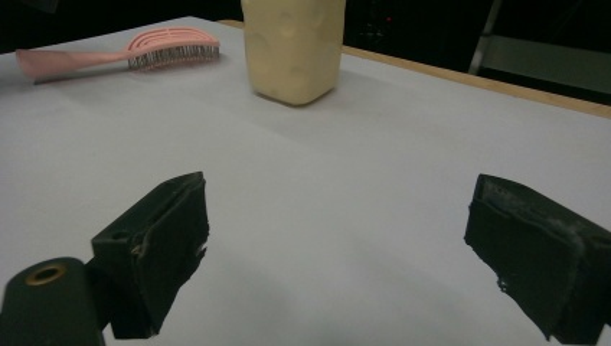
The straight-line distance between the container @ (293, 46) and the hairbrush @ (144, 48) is 214 mm.
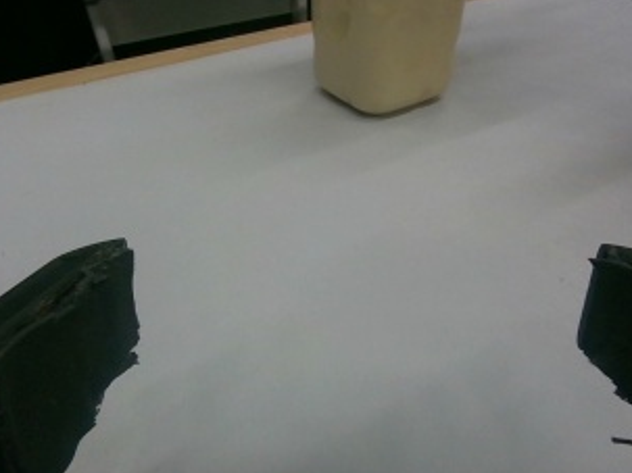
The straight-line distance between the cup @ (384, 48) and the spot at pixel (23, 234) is 231 mm.
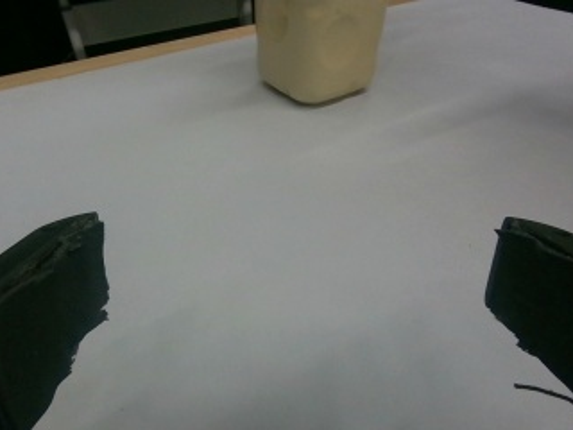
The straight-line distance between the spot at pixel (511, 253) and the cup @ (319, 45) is 237 mm.
